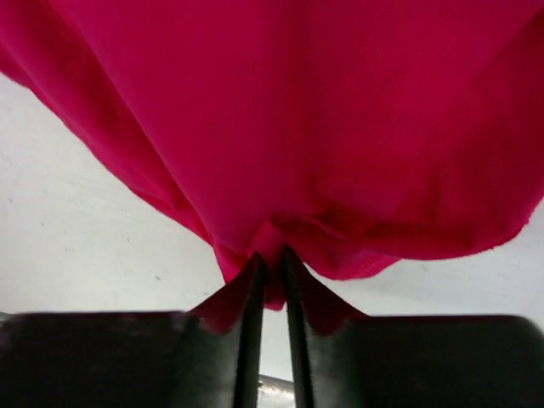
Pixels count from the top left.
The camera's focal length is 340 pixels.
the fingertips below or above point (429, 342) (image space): above
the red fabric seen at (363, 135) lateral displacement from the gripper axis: 3 cm right
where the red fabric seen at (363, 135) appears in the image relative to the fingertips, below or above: above
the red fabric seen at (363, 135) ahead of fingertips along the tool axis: 1 cm
